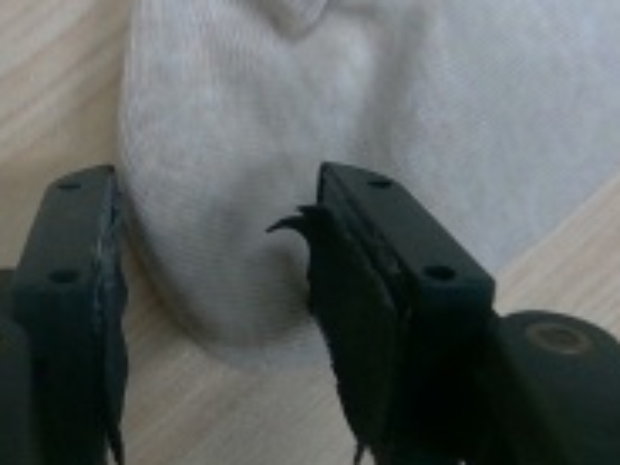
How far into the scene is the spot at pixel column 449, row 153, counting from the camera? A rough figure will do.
About 12 cm
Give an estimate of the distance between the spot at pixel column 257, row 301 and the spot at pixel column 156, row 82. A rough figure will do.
About 3 cm
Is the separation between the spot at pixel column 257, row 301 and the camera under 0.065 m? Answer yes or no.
No
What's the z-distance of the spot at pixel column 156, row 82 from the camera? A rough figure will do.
About 9 cm
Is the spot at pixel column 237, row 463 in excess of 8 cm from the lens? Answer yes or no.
Yes
